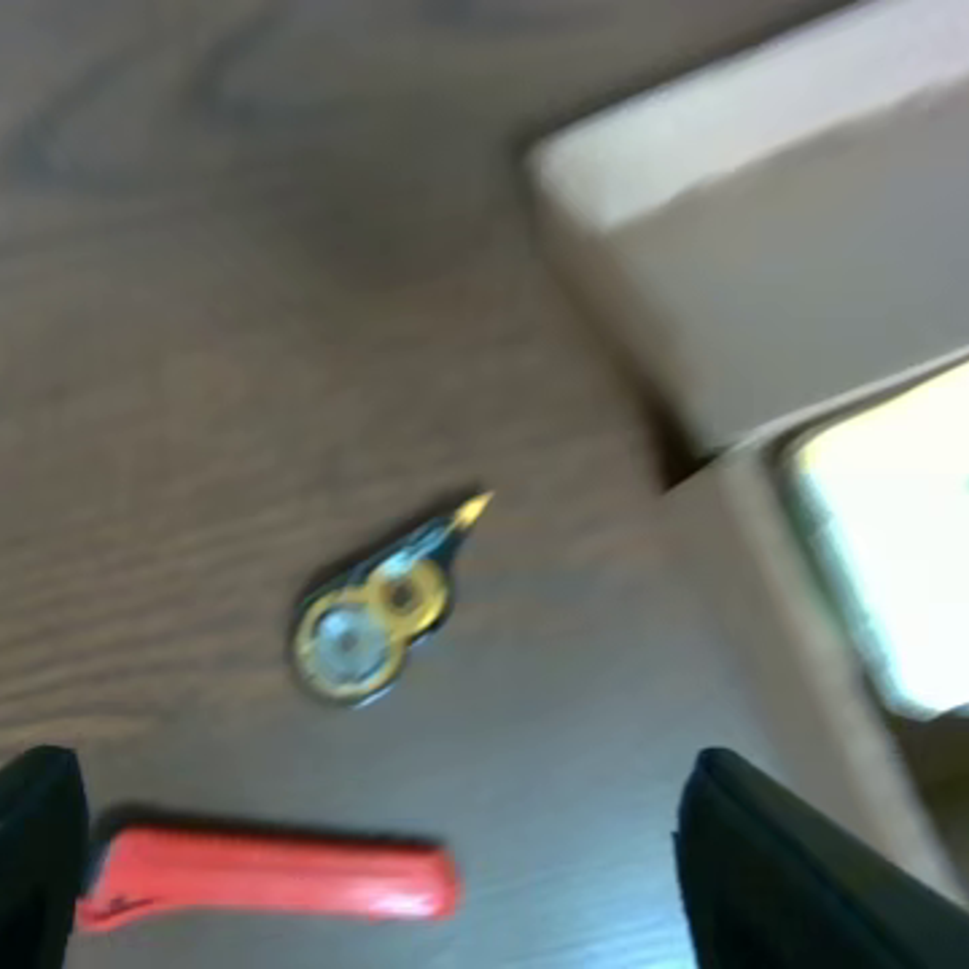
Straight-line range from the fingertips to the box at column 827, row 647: 174 millimetres.
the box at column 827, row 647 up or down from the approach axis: Down.
